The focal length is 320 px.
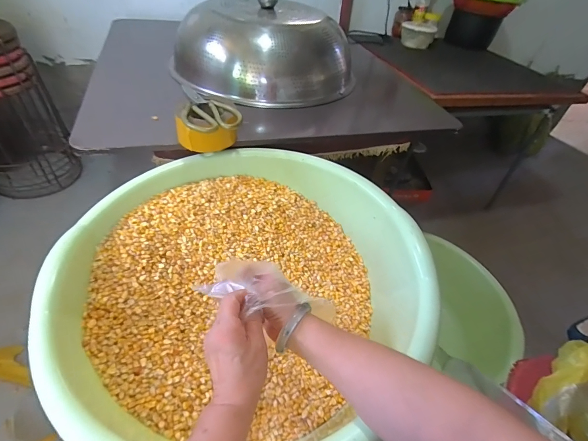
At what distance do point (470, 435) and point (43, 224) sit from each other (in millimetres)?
1570

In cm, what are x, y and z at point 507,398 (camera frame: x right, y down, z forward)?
(31.1, 25.9, 46.0)

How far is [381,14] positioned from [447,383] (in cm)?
160.4

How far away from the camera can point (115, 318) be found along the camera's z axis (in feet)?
1.583

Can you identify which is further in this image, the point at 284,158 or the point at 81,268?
the point at 284,158

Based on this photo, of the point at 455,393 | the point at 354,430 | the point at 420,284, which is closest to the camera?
the point at 455,393

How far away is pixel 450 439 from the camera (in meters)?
0.270

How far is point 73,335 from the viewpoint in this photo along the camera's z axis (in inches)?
16.82

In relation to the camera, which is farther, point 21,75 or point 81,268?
point 21,75

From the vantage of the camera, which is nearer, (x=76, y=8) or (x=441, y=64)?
(x=76, y=8)

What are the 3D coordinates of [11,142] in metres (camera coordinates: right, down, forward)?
(-1.093, -0.304, 1.222)

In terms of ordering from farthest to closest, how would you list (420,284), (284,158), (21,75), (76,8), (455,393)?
(76,8)
(21,75)
(284,158)
(420,284)
(455,393)

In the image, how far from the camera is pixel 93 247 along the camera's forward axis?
0.522m

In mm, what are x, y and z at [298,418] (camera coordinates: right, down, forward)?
(6, 294, 468)

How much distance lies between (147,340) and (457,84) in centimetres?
153.8

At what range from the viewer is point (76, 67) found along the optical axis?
1.369 meters

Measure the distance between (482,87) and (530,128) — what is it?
0.926 metres

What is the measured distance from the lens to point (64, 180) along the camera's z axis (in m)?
1.449

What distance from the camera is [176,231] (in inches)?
23.49

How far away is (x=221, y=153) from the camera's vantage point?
0.673m

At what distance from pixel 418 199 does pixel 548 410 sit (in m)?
1.222

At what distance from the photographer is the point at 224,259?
24.27 inches

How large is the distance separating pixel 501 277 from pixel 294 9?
1299 mm
